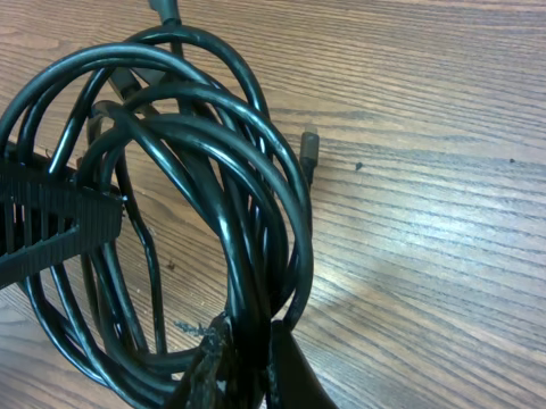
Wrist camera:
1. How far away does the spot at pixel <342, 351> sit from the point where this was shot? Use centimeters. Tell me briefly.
The z-distance from the camera to the spot at pixel <342, 351> is 25.8 cm.
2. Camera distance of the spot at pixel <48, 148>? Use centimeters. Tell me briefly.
From where the picture was taken, the spot at pixel <48, 148> is about 38.7 cm away.
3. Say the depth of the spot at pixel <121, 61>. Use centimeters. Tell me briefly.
The spot at pixel <121, 61> has a depth from the camera of 10.5 cm.
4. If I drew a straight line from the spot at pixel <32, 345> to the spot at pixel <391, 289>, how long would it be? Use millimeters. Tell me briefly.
Between the spot at pixel <32, 345> and the spot at pixel <391, 289>, the distance is 335 mm.
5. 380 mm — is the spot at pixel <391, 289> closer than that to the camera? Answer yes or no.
Yes
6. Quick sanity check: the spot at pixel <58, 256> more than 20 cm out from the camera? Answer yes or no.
No
